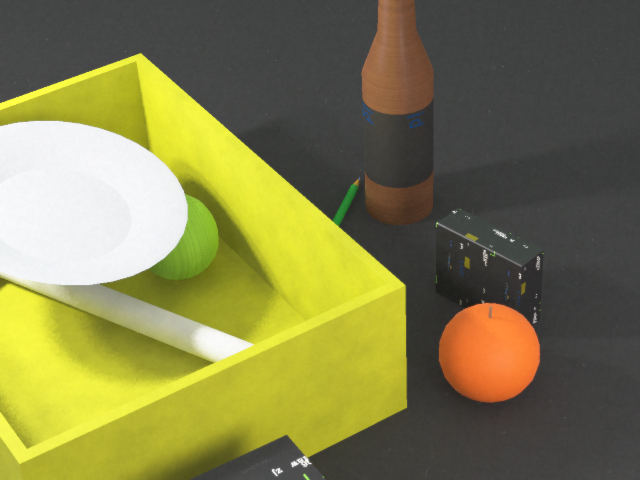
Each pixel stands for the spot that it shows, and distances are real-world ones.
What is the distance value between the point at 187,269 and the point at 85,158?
13.1 centimetres

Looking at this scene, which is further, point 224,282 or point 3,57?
point 3,57

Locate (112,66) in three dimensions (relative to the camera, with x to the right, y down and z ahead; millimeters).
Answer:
(-181, -152, 1366)

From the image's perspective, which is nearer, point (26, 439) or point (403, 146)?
point (26, 439)

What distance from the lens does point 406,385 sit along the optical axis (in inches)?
46.08

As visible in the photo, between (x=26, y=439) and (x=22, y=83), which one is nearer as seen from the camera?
(x=26, y=439)

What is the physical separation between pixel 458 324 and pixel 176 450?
23.7 centimetres

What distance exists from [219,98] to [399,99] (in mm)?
304

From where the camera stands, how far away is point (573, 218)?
4.469ft

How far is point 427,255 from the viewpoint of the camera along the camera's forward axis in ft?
4.363

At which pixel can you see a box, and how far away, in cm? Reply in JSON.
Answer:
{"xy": [487, 265], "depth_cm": 122.6}

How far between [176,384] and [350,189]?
0.405 metres

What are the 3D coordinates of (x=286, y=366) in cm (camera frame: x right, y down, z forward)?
(-2.3, 8.8, 108.3)

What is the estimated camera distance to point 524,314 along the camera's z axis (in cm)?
123.3

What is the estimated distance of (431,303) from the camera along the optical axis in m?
1.280

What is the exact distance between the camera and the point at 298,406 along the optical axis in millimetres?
1112

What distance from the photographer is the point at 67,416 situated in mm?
1188

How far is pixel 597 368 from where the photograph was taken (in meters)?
1.210
